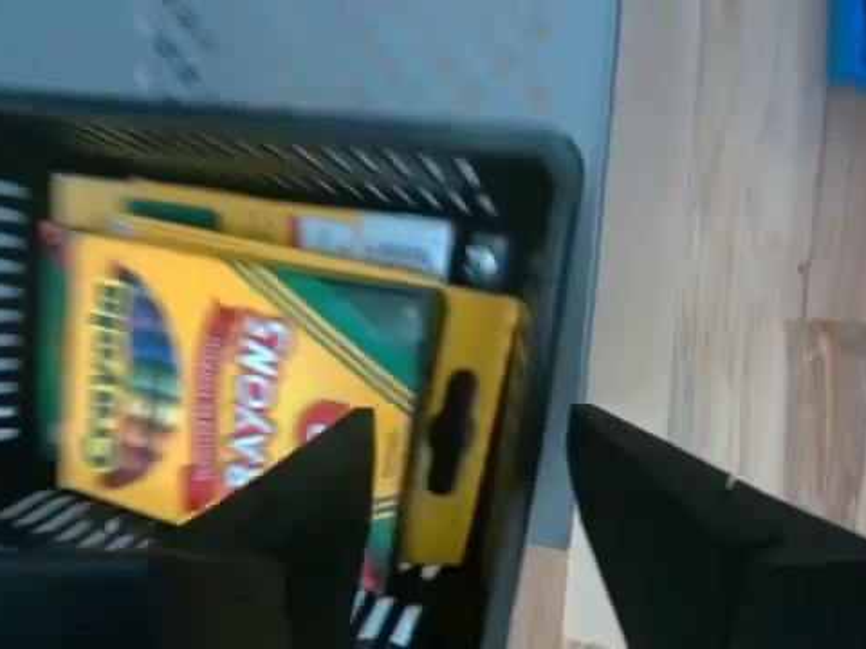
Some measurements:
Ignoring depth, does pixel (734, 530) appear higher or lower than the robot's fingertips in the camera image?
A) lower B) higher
A) lower
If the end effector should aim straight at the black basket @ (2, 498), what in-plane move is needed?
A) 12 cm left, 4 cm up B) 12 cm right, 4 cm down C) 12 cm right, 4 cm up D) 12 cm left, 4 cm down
D) 12 cm left, 4 cm down
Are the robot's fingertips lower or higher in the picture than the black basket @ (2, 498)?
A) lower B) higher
B) higher
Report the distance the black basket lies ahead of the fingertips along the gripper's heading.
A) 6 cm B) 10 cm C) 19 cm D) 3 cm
D) 3 cm
